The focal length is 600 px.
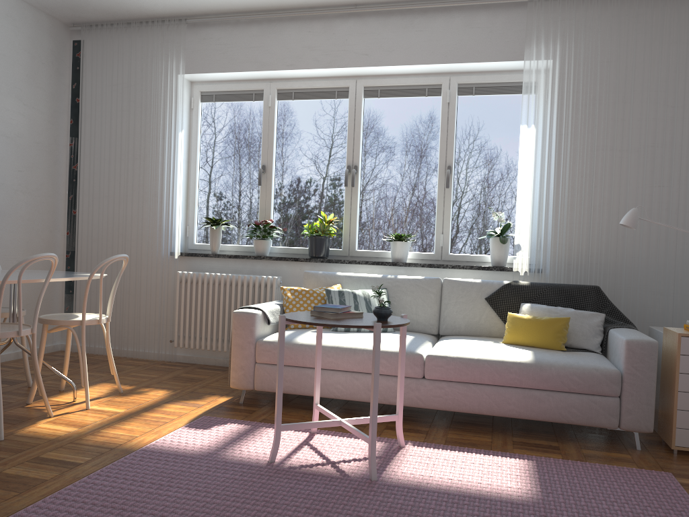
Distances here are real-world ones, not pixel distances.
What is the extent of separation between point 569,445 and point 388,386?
1029 millimetres

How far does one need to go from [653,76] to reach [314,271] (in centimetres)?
272

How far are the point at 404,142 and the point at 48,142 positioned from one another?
3.06 metres

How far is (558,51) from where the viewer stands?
4222 mm

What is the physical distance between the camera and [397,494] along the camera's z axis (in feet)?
7.99

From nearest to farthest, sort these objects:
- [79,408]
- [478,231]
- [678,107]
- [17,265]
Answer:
1. [17,265]
2. [79,408]
3. [678,107]
4. [478,231]

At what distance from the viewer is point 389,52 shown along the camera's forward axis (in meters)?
4.61

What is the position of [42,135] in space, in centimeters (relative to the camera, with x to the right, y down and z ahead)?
(-258, -113, 508)

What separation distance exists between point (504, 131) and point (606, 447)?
249 centimetres

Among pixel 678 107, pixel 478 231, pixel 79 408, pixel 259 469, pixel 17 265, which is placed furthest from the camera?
pixel 478 231

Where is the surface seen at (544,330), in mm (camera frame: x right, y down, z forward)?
(1193, 366, 3569)

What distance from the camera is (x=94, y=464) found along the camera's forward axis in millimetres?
2651

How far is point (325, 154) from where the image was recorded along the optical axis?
5019 mm

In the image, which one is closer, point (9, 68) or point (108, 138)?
point (9, 68)

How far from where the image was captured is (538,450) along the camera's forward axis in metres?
3.12

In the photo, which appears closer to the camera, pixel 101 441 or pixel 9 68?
pixel 101 441

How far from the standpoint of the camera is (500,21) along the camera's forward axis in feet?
14.4

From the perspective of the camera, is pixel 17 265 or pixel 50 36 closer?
pixel 17 265

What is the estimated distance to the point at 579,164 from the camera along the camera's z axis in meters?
4.21

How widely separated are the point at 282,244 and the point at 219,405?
1774mm

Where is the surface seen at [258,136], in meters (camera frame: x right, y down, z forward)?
(-0.74, -1.15, 5.17)

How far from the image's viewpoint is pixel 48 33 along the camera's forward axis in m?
5.10

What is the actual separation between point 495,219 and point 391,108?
1246mm
